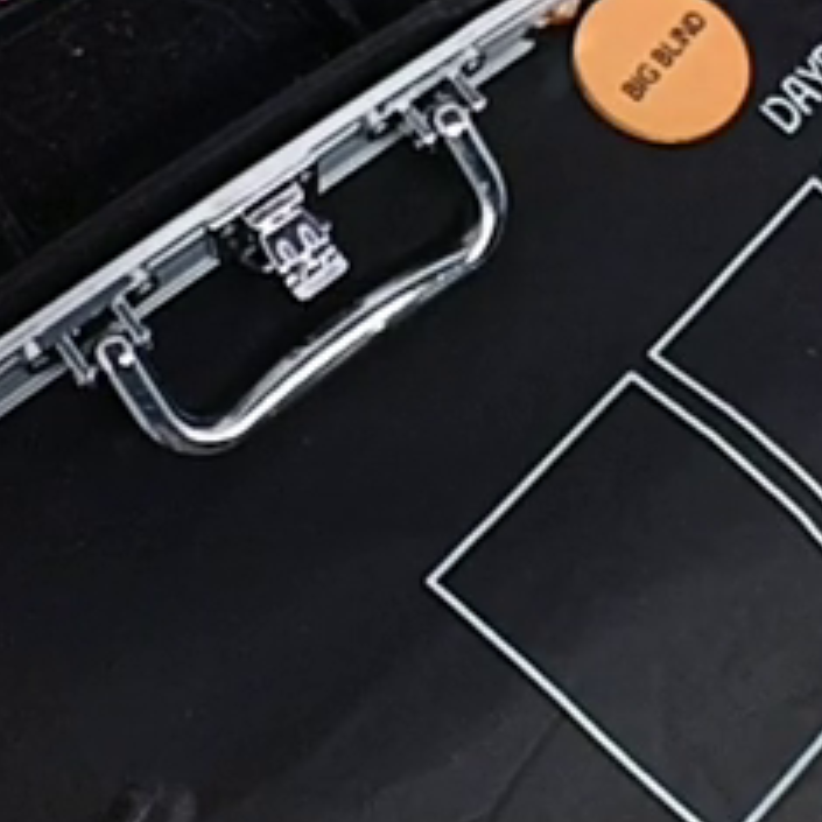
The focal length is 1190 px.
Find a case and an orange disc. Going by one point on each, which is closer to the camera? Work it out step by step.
Case: at (145, 131), depth ≈ 28.6 cm
Orange disc: at (659, 54), depth ≈ 32.0 cm
Depths: 28.6 < 32.0
Closer to the camera: case
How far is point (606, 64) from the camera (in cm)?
31.6
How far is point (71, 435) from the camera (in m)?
0.26
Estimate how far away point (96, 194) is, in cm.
27.7
